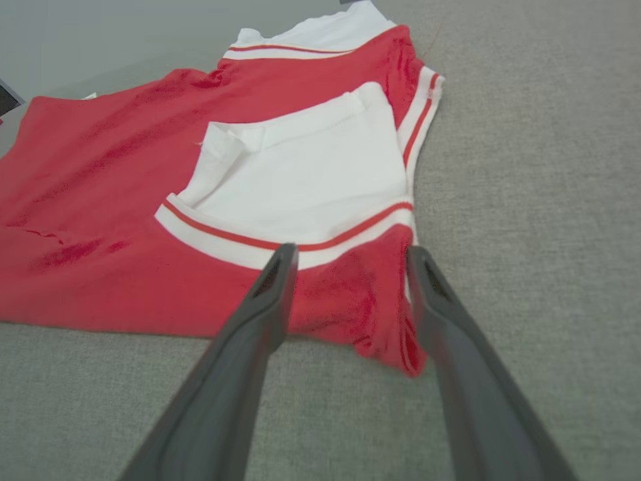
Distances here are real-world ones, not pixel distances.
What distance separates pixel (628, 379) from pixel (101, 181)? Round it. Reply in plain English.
Straight line: 0.33 m.

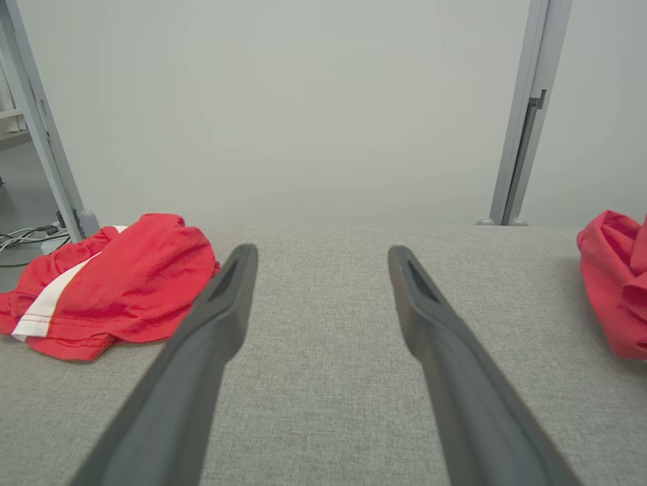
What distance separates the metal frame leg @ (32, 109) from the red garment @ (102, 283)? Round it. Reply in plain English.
Straight line: 0.78 m.

